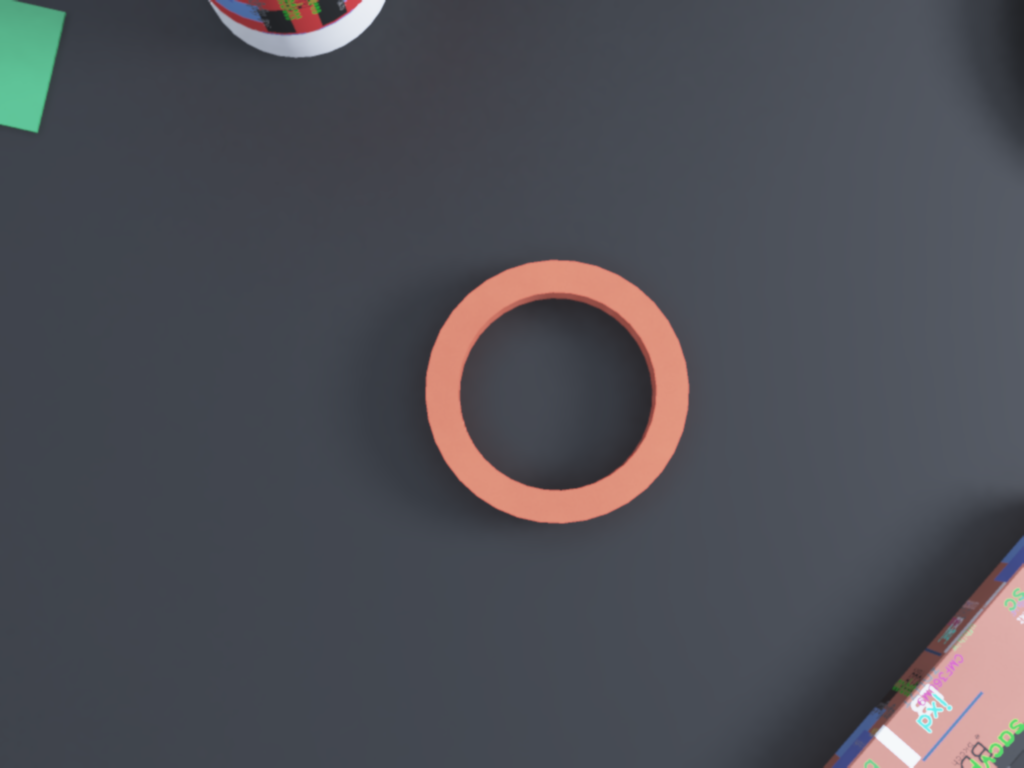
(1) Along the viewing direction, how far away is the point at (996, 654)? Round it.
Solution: ~31 inches
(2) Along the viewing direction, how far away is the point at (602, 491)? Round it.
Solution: ~32 inches
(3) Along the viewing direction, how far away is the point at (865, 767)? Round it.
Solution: ~31 inches
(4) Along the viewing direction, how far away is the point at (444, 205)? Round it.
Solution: ~33 inches
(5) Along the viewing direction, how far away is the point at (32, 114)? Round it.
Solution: ~33 inches
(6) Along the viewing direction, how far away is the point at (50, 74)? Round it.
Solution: ~33 inches
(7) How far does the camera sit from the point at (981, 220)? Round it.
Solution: ~33 inches
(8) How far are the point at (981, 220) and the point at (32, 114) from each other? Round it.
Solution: ~15 inches
